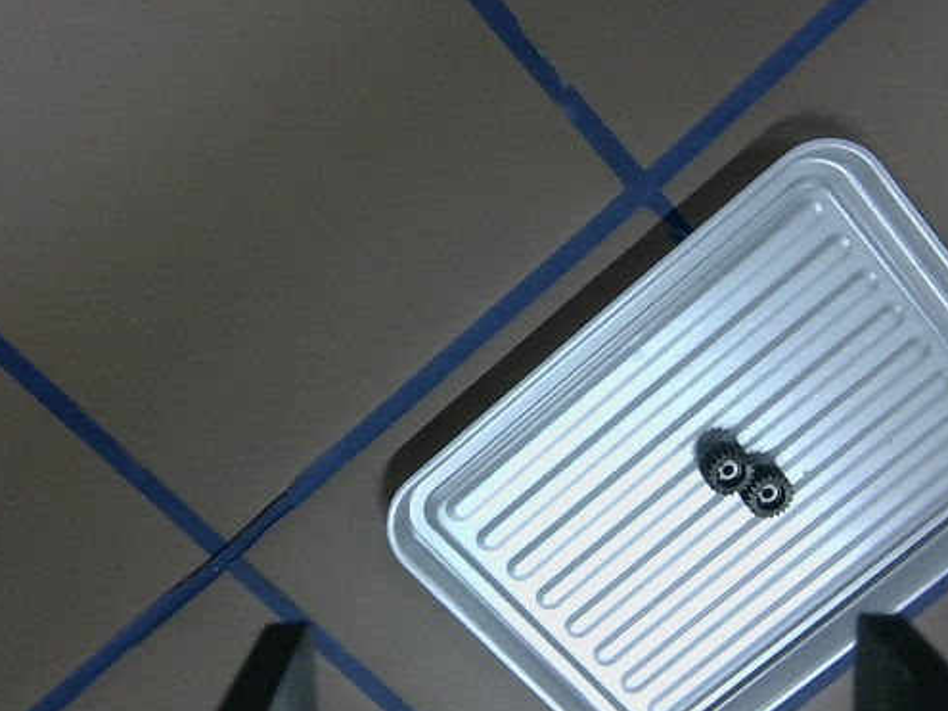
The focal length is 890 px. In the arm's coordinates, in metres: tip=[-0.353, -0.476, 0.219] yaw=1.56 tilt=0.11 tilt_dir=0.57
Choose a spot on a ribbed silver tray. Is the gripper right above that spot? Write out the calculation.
Ribbed silver tray: at (812, 326)
Spot straight below the gripper: (510, 357)
Offset right in the picture: about 0.131 m
Offset up in the picture: about 0.010 m
Picture right, in the arm's axes = (cos(yaw), sin(yaw)) = (cos(1.56), sin(1.56)) = (0.011, 1.000)
Picture up, in the arm's axes = (-sin(yaw), cos(yaw)) = (-1.000, 0.011)
Move = offset right * picture right + offset up * picture up = 0.131 * (0.011, 1.000) + 0.010 * (-1.000, 0.011) = (-0.009, 0.131) m
Target = tip + move = (-0.353, -0.476) + (-0.009, 0.131) = (-0.362, -0.345) m
Distance to move = sqrt((-0.009)^2 + 0.131^2) = 0.131 m
Lined up (within 0.02 m)? 0.131 >= 0.02, so no
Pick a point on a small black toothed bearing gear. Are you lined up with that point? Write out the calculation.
Small black toothed bearing gear: at (721, 457)
Spot straight below the gripper: (510, 357)
Offset right in the picture: about 0.090 m
Offset up in the picture: about -0.044 m
Picture right, in the arm's axes = (cos(yaw), sin(yaw)) = (cos(1.56), sin(1.56)) = (0.011, 1.000)
Picture up, in the arm's axes = (-sin(yaw), cos(yaw)) = (-1.000, 0.011)
Move = offset right * picture right + offset up * picture up = 0.090 * (0.011, 1.000) + (-0.044) * (-1.000, 0.011) = (0.045, 0.090) m
Target = tip + move = (-0.353, -0.476) + (0.045, 0.090) = (-0.308, -0.386) m
Distance to move = sqrt(0.045^2 + 0.090^2) = 0.101 m
Lined up (within 0.02 m)? 0.101 >= 0.02, so no
